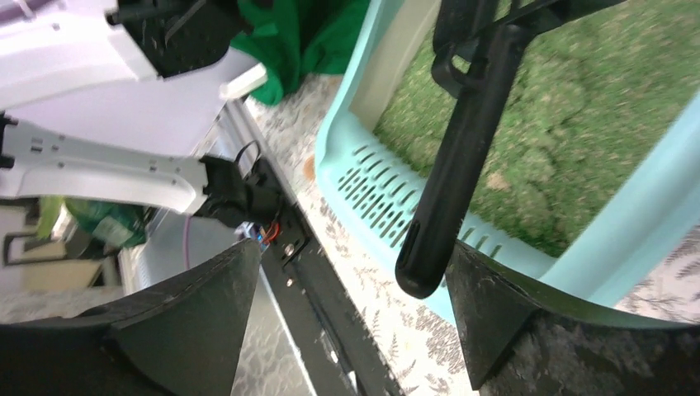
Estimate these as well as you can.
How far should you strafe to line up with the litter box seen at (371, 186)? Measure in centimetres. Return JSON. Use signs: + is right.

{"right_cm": 1.8}

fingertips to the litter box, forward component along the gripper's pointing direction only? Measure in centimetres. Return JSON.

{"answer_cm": 15.4}

